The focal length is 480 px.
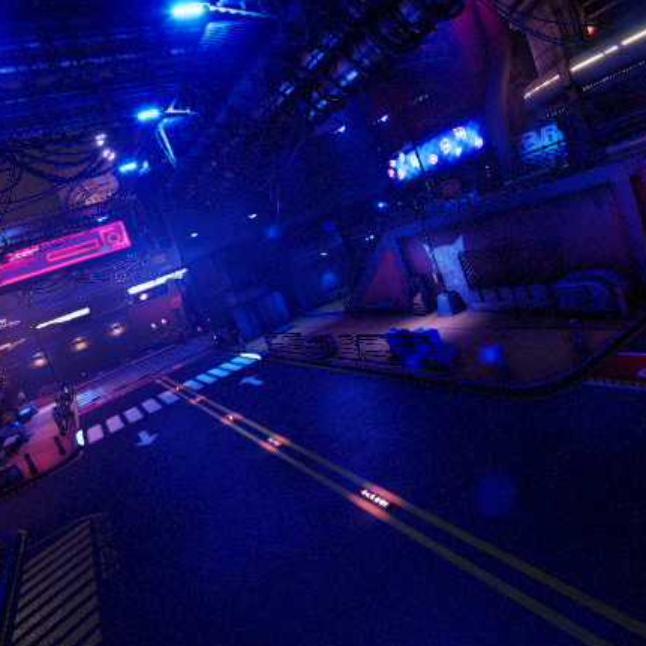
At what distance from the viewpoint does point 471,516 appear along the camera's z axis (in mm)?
9273

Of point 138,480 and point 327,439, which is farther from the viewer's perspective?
point 138,480

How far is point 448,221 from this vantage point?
21.0m

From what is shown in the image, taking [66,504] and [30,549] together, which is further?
[66,504]

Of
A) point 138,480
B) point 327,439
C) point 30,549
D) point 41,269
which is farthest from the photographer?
point 41,269

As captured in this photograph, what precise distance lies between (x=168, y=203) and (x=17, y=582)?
25.3 metres

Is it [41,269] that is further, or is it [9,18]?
[41,269]

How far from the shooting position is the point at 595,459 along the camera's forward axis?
9.24 metres

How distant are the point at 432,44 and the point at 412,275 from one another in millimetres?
18126

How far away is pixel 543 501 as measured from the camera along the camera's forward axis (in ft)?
28.9

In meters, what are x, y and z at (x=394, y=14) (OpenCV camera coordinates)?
(2.07, -8.84, 12.88)

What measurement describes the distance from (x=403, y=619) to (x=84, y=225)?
50.9 m

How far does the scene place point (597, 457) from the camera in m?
9.27

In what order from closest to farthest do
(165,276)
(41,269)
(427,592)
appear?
1. (427,592)
2. (165,276)
3. (41,269)

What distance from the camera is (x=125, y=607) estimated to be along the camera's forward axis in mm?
11280

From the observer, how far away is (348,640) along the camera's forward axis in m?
7.87

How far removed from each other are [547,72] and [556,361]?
1403 cm

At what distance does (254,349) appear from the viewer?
3338 centimetres

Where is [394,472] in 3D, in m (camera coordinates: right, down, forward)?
(1.80, 3.58, 11.85)

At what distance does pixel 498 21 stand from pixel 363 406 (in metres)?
29.0

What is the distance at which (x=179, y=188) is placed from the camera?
34.1 metres

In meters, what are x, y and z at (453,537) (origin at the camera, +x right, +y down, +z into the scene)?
(2.43, 3.89, 8.96)

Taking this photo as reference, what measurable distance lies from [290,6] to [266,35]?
1798mm
